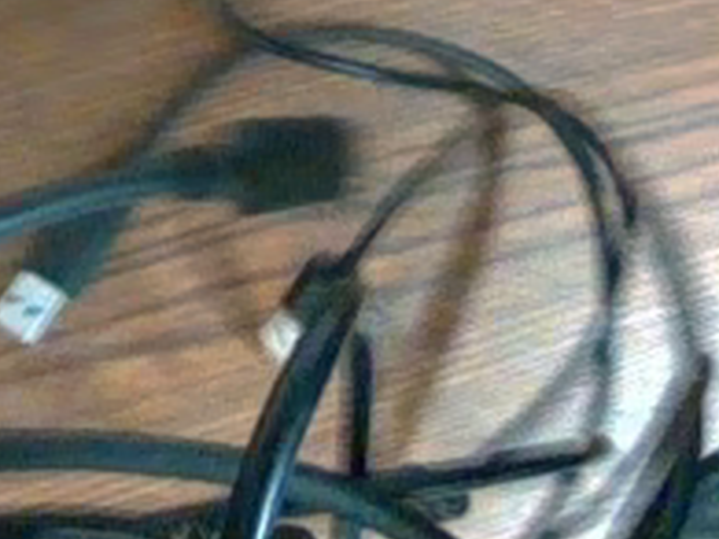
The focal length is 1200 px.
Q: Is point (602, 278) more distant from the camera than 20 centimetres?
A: yes
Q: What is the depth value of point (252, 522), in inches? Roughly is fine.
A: Estimated at 4 inches.
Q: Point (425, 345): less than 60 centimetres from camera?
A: yes
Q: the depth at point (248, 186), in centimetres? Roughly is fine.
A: It's about 28 centimetres away.
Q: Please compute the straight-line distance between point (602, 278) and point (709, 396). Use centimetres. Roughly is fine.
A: My estimate is 4 centimetres.
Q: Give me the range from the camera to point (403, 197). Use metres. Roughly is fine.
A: 0.29 metres from the camera.
